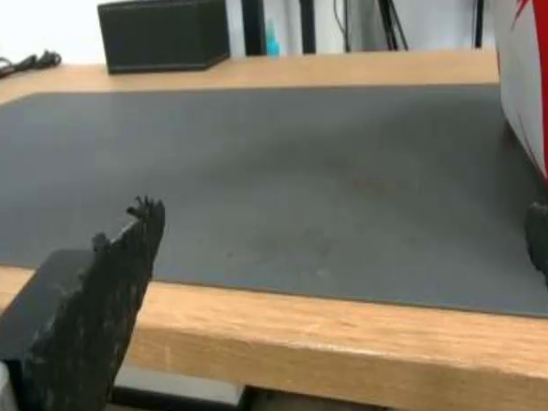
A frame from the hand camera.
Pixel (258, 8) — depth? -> 101.8 cm.
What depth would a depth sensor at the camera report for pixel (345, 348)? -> 22.8 cm.
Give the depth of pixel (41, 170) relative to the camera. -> 46.0 cm.
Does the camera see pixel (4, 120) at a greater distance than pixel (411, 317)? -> Yes.
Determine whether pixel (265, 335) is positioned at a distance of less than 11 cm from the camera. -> No.
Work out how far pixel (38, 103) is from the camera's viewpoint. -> 71.7 cm.
